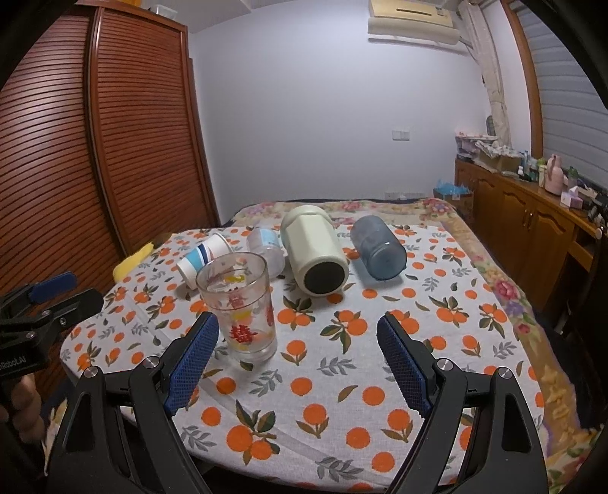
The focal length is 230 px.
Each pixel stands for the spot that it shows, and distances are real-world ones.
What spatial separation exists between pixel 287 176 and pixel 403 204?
4.101ft

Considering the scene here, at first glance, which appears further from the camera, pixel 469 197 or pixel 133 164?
pixel 469 197

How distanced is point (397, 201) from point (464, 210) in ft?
2.403

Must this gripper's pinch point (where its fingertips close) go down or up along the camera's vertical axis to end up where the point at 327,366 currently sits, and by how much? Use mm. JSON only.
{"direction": "down", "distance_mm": 79}

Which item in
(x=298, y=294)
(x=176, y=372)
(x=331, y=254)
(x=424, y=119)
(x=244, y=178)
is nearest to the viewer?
(x=176, y=372)

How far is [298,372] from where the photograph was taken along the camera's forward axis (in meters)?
0.213

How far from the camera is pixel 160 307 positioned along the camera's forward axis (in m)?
0.318

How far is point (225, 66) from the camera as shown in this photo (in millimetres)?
1716

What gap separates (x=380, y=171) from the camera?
80.61 inches

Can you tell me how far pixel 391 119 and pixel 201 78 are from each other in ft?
6.452

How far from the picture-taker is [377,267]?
313 millimetres

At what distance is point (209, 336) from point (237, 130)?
239.1cm

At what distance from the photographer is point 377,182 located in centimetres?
210.6

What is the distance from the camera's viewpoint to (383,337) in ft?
0.342

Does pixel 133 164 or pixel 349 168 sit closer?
pixel 133 164

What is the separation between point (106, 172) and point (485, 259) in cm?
153.7

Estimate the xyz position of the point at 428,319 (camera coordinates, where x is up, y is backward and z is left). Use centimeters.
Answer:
(-8.3, -24.6, -16.1)

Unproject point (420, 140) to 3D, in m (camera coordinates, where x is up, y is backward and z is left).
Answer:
(1.050, -1.810, -1.156)

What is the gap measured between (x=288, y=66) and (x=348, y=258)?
216.1 cm

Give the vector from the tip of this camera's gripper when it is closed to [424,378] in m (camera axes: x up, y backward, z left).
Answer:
(-0.008, 0.064, -0.044)

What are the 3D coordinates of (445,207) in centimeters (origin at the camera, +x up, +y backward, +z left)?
(26.0, -115.7, -87.0)

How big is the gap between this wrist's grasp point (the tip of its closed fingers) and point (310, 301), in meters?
0.182

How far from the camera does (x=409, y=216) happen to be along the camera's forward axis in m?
1.206

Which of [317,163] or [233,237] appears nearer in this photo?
[233,237]

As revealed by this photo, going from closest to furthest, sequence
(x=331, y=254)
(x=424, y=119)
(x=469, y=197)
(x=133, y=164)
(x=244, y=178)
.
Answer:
(x=331, y=254) < (x=133, y=164) < (x=469, y=197) < (x=424, y=119) < (x=244, y=178)

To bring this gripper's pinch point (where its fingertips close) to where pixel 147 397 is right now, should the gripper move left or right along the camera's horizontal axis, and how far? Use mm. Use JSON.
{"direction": "left", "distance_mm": 49}

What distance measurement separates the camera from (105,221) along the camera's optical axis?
0.684 metres
